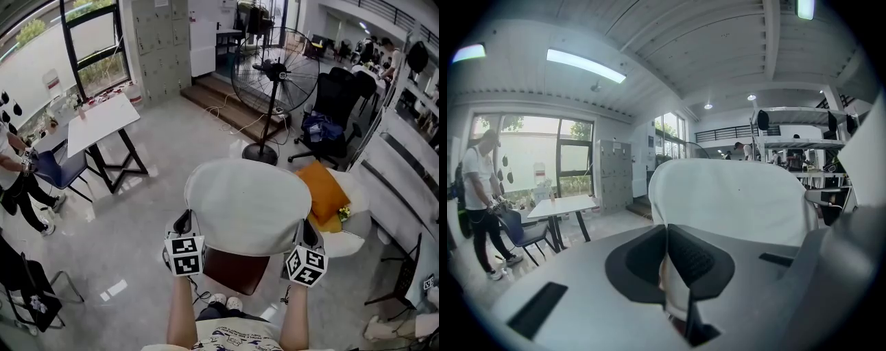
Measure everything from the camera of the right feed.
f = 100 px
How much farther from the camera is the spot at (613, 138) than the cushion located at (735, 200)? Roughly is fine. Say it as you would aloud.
two hundred fifty-eight centimetres
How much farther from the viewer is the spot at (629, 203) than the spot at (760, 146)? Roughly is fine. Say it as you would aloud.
one hundred ninety-nine centimetres
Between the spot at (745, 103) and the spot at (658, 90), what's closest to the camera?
the spot at (658, 90)
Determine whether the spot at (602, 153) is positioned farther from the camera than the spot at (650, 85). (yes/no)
yes
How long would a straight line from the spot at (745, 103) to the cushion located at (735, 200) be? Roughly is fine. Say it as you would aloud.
eight hundred fifty-seven centimetres
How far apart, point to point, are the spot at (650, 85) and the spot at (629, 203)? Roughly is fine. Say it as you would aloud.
three hundred thirty-four centimetres
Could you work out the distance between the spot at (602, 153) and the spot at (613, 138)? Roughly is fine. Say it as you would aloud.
sixty centimetres
